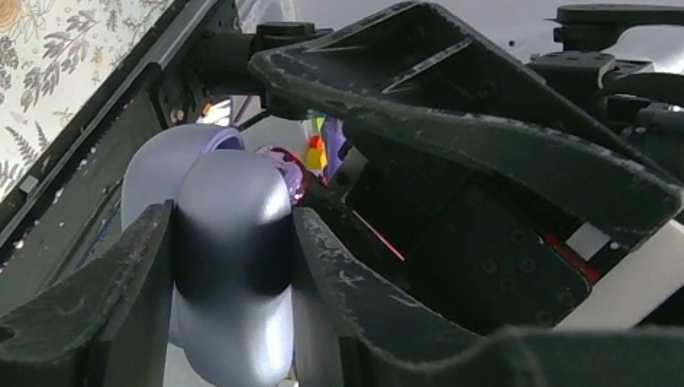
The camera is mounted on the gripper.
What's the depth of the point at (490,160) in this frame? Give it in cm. about 18.7 centimetres
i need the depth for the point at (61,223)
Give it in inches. about 17.1 inches
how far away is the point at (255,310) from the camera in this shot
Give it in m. about 0.140 metres
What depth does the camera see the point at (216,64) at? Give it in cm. about 59.3 centimetres
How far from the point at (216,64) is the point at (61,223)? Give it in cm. about 23.3 centimetres
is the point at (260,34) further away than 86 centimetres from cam no
